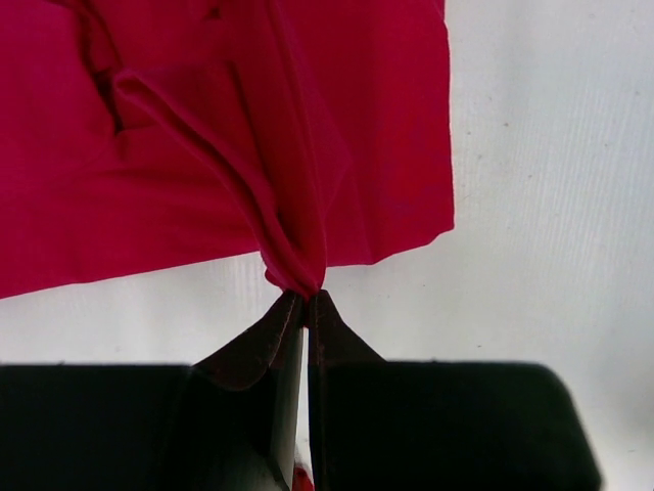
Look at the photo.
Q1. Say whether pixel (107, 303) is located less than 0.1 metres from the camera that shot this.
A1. Nope

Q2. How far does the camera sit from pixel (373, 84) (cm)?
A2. 22.7 centimetres

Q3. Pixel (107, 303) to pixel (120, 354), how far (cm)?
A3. 4.0 centimetres

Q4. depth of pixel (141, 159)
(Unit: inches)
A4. 9.1 inches

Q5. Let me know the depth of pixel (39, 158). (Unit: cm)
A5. 22.0 centimetres

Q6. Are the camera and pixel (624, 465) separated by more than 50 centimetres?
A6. Nope

